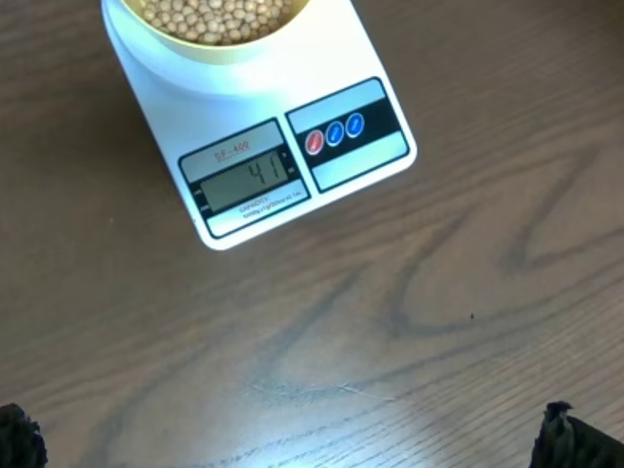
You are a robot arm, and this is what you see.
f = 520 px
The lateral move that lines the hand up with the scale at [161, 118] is 79mm to the left.
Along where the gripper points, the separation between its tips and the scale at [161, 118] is 249mm.
